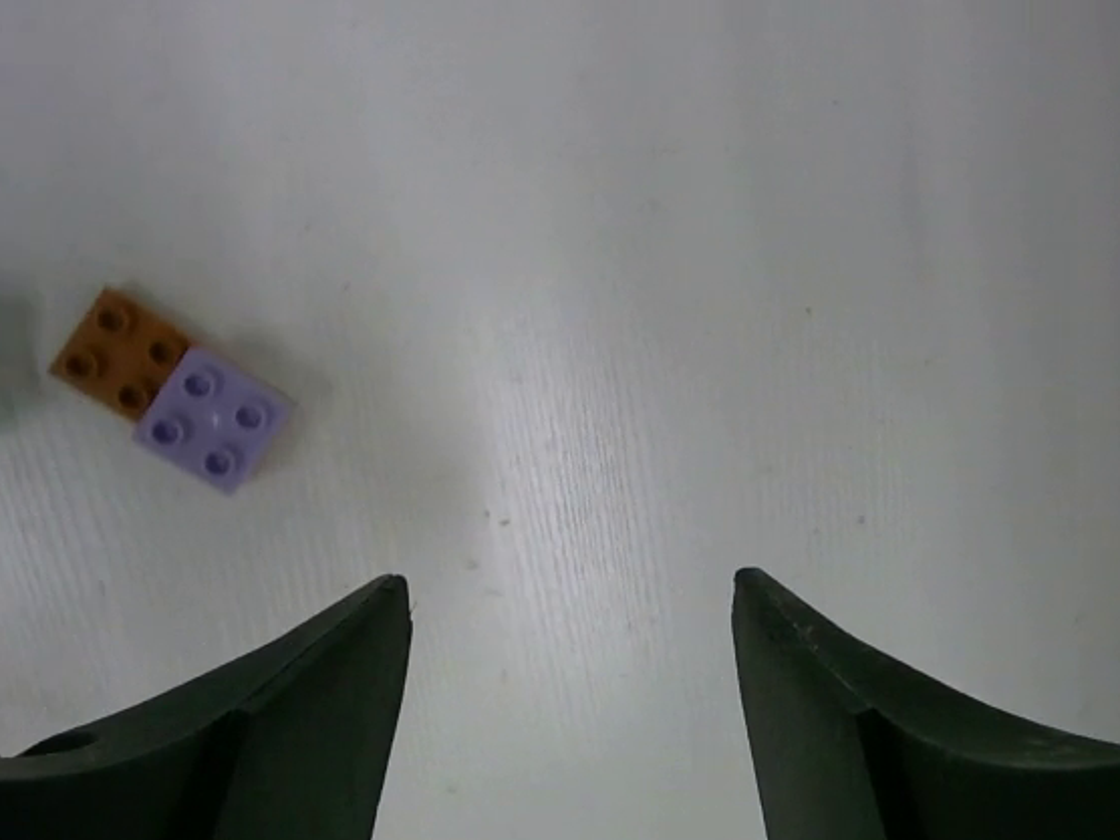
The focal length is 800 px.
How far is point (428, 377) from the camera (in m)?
0.268
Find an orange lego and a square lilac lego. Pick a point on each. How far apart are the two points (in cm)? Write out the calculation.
Orange lego: pixel (121, 353), depth ≈ 23.7 cm
Square lilac lego: pixel (212, 422), depth ≈ 22.5 cm
Gap across the image ≈ 4.0 cm
Depth gap = 23.7 − 22.5 = 1.2 cm
Distance = √(gap across the image² + depth gap²) = √(4.0² + 1.2²) = 4.2 cm
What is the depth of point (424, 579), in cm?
27.8
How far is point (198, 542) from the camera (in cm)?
25.7
